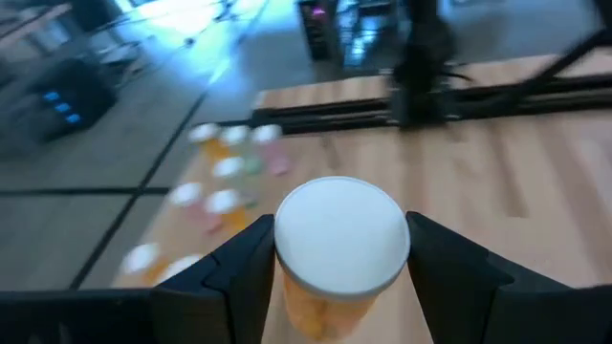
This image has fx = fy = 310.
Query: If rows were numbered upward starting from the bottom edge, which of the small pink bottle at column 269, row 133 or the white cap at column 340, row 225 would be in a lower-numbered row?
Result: The white cap.
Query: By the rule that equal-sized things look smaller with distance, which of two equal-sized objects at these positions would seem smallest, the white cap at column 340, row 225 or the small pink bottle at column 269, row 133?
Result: The small pink bottle.
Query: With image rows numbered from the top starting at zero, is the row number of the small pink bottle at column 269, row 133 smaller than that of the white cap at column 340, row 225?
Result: Yes.
